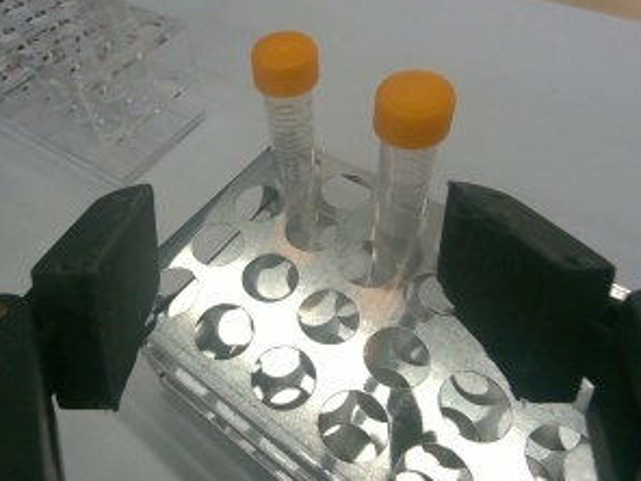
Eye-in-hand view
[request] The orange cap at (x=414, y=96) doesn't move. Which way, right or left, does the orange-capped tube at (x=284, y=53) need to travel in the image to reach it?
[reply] Right.
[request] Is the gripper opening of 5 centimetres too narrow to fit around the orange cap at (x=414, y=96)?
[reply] Nope.
